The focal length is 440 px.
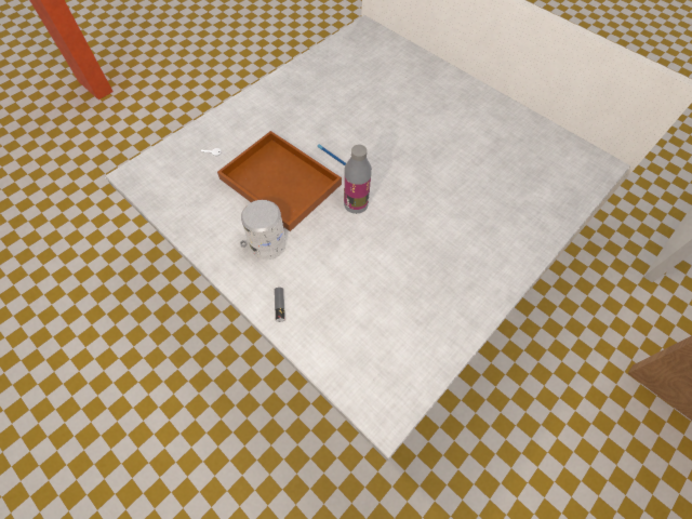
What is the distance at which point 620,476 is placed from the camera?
1.359 m

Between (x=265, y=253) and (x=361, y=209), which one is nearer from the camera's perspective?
(x=265, y=253)

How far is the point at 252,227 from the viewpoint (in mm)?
809

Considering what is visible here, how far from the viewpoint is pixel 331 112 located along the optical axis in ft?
3.667

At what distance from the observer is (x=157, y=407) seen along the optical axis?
4.724 feet

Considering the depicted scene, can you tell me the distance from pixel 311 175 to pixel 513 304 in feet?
1.686

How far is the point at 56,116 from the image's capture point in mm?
2093

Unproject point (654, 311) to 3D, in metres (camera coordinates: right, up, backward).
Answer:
(1.146, -0.195, -1.637)

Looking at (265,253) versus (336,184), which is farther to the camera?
(336,184)

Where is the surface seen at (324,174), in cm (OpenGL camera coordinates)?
(-4.8, 19.4, -100.9)

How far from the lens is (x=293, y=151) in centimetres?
103.4

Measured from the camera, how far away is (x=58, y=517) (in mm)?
1282

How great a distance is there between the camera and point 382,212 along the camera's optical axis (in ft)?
3.168

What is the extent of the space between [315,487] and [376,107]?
1.109 metres

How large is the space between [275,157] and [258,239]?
0.288 m

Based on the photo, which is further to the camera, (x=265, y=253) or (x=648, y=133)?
(x=648, y=133)

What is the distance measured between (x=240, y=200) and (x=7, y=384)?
1.159 m

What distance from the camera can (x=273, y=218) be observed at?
81.9 cm

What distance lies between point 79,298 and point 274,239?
1165mm

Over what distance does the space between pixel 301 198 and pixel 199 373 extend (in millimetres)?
837

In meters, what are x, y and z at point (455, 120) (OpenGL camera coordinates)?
(0.277, 0.350, -1.111)
